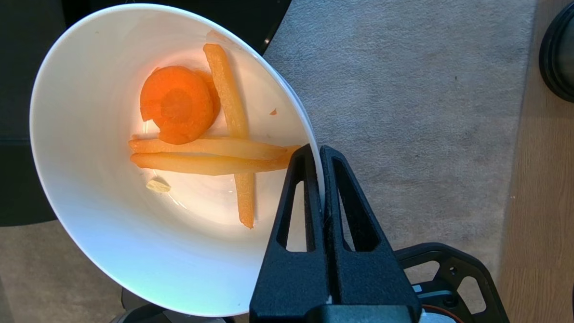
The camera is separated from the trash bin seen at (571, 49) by 60.6 centimeters.
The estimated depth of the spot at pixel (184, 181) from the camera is 16.6 centimeters.
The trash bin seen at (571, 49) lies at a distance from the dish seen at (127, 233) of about 83.4 centimeters.
